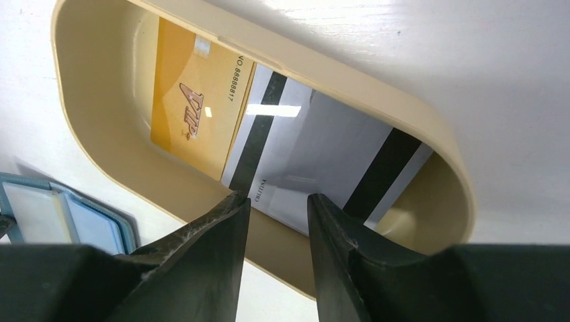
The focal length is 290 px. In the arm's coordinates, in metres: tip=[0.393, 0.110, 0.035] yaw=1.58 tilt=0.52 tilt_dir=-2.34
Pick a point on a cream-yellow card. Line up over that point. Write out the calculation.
Cream-yellow card: pixel (202, 76)
Where the gripper would land: (285, 184)
Offset right in the image ≈ -0.048 m
Offset up in the image ≈ 0.053 m
Image right, in the arm's axes = (cos(yaw), sin(yaw)) = (cos(1.58), sin(1.58)) = (-0.009, 1.000)
Image up, in the arm's axes = (-sin(yaw), cos(yaw)) = (-1.000, -0.009)
Move = offset right · image right + offset up · image up = -0.048 · (-0.009, 1.000) + 0.053 · (-1.000, -0.009) = (-0.053, -0.048) m
Target = tip + move = (0.393, 0.110) + (-0.053, -0.048) = (0.340, 0.062) m
Distance to move = √((-0.053)² + (-0.048)²) = 0.072 m
Lined up before the move (within 0.02 m)? 0.072 ≥ 0.02, so no
